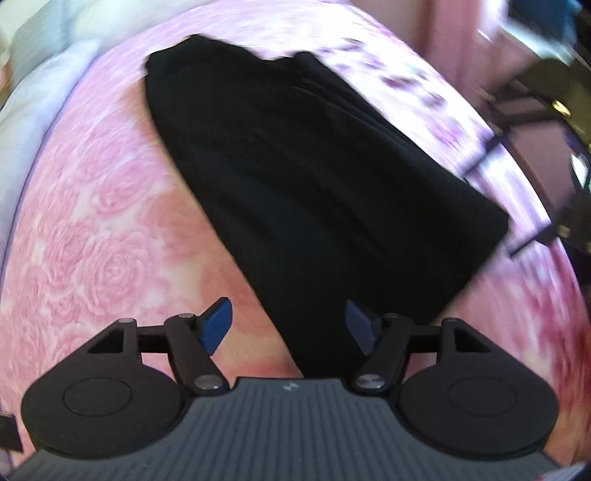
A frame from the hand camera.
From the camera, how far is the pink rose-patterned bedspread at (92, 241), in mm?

300

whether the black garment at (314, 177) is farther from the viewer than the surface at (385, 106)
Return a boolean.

False

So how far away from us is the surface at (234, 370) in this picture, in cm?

20.5

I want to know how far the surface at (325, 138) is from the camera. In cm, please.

27.3

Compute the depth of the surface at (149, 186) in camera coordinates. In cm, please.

31.6

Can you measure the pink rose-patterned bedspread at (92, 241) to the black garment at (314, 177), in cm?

30.3

